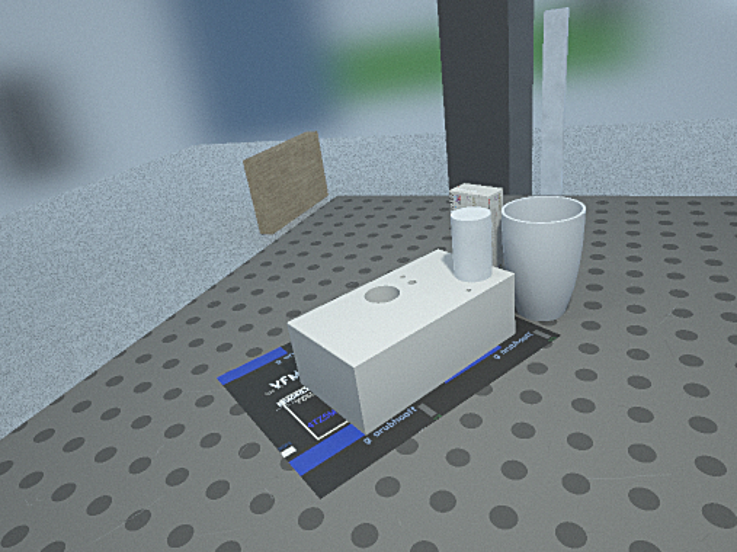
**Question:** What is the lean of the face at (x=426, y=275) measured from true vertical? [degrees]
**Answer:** 90

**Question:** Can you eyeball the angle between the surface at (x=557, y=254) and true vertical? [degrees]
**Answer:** 3

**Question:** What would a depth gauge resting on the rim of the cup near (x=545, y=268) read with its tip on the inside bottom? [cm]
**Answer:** 11.7

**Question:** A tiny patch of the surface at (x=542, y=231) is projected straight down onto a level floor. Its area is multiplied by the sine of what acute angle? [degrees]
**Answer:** 0

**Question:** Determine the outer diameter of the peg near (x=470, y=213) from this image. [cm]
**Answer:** 3.8

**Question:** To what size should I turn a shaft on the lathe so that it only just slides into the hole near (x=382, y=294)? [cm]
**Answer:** 3.6

